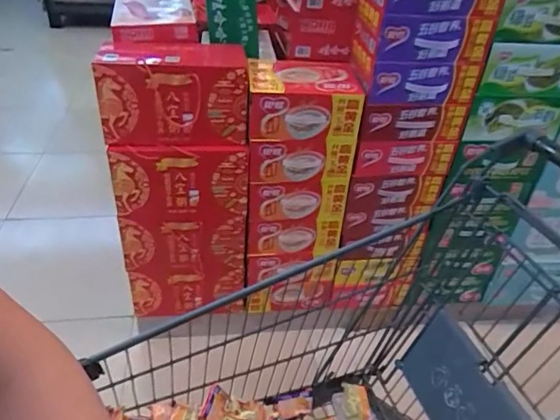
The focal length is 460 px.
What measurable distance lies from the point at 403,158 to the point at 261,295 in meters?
0.627

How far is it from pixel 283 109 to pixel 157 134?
1.008 ft

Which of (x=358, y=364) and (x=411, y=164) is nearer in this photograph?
(x=358, y=364)

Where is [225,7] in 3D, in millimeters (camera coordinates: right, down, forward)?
(-136, -504, 1151)

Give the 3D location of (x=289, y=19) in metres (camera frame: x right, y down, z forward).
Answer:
(0.025, -0.520, 1.261)

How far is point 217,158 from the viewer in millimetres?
1171

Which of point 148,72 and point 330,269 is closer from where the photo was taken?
point 148,72

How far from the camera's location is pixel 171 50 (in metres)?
1.133

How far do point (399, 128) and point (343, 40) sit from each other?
0.909ft

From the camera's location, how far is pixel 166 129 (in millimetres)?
1114

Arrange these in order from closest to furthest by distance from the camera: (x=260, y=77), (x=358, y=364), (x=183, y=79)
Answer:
(x=358, y=364) → (x=183, y=79) → (x=260, y=77)

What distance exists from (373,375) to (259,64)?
0.797 metres

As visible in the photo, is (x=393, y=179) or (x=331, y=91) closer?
(x=331, y=91)

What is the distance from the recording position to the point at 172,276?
1378mm

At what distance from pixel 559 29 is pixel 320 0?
1.824 feet

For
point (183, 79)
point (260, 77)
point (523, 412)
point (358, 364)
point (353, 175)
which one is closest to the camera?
point (523, 412)

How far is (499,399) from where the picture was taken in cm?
68.6

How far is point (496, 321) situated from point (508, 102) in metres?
0.675

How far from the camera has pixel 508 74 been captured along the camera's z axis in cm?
111.9

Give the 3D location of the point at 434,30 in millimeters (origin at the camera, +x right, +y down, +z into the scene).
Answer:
(350, -408, 1042)

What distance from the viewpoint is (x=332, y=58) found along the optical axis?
1.249 metres

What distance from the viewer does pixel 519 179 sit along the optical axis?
1.339 meters

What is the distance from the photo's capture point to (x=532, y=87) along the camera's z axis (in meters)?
1.145
